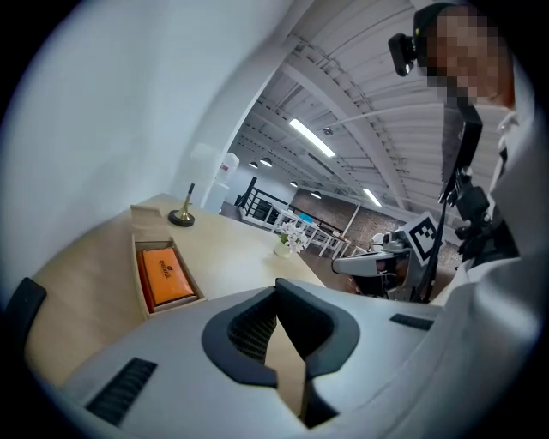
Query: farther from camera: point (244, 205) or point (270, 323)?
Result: point (244, 205)
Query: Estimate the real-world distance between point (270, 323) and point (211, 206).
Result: about 1.91 meters
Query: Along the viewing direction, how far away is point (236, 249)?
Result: about 0.60 meters
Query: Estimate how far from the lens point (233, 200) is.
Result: about 4.95 meters
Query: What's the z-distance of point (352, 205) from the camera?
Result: about 4.91 meters
